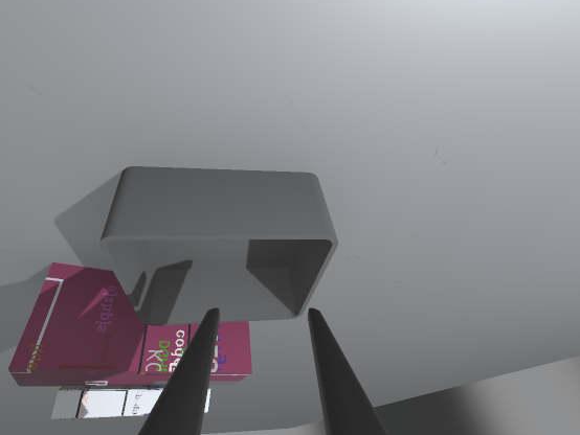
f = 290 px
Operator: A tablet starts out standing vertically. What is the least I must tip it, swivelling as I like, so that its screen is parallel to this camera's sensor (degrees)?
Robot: 42 deg.
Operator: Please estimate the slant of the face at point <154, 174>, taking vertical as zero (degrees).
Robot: 0 deg.
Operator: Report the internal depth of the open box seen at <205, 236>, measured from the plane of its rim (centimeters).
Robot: 3.5 centimeters.
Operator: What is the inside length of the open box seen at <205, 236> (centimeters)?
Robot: 8.3 centimeters.
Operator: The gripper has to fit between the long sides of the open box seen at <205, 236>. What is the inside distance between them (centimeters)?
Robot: 7.3 centimeters.
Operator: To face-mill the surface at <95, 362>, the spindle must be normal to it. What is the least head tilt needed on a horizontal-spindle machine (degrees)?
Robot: 0 deg.
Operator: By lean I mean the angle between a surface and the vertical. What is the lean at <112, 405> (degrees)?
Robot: 24 deg.
